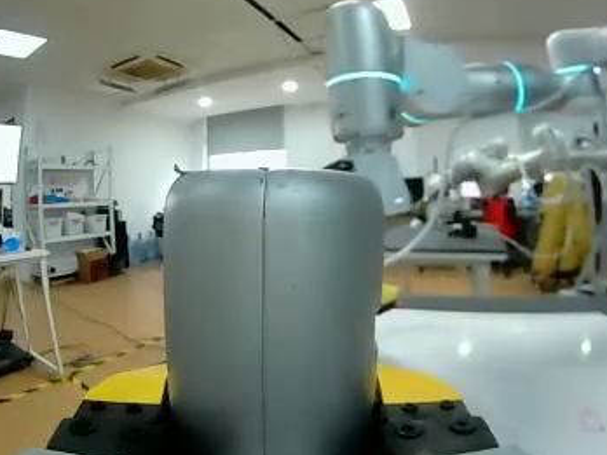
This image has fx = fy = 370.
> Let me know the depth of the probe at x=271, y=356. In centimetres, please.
7.1cm.
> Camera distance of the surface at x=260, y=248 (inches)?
2.8in.
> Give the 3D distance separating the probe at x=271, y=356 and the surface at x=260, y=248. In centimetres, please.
2.2cm.
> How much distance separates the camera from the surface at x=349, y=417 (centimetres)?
7.6cm.
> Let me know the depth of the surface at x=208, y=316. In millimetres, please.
72mm.
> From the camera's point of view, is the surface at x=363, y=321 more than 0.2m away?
No.
